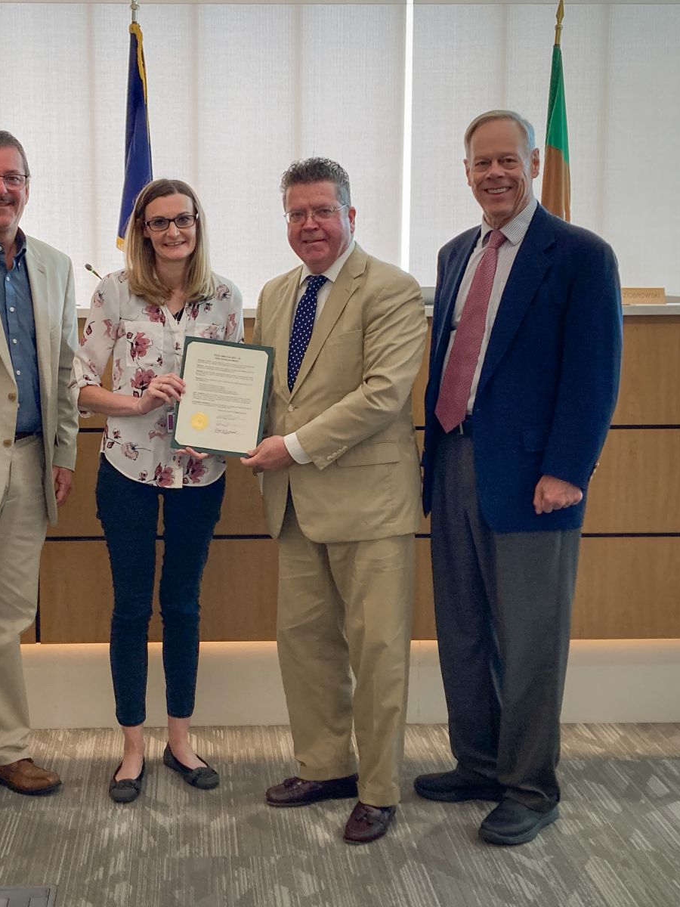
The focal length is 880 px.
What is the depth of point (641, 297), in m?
3.078
